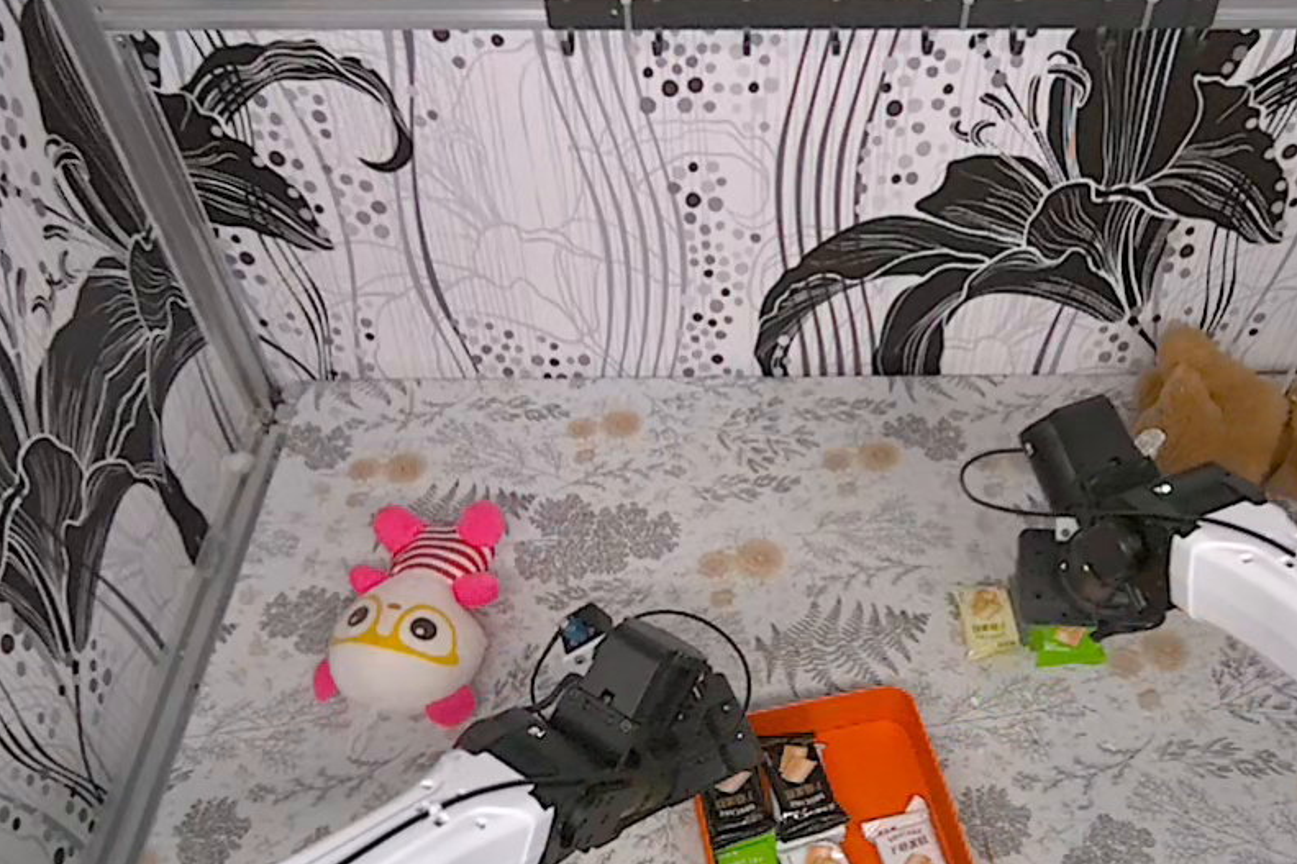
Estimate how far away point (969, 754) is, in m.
0.974
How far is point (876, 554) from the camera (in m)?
1.108
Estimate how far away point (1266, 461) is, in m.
1.096
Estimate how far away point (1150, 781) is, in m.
0.955
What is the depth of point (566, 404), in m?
1.232
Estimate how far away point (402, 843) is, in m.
0.536
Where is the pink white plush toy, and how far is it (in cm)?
(404, 625), 96.4 cm
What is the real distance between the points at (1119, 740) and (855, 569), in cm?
27.2
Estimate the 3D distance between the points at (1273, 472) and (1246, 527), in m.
0.512
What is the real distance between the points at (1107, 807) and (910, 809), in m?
0.157
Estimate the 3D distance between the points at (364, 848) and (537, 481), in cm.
66.9
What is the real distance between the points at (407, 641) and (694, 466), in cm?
33.8
